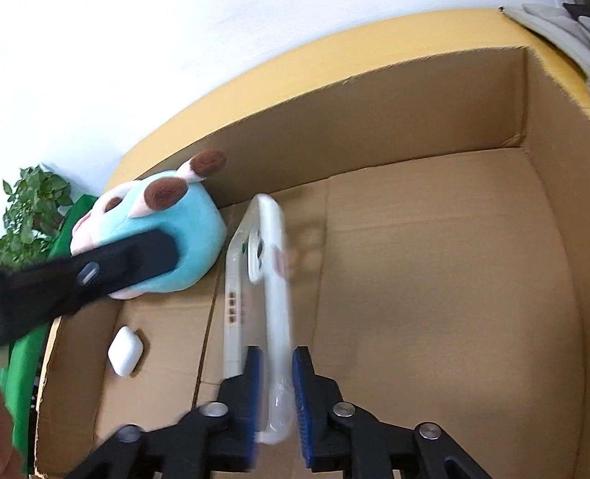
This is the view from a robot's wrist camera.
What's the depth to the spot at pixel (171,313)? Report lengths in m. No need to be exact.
Somewhere near 0.24 m.
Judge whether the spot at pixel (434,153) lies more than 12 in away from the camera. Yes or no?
No
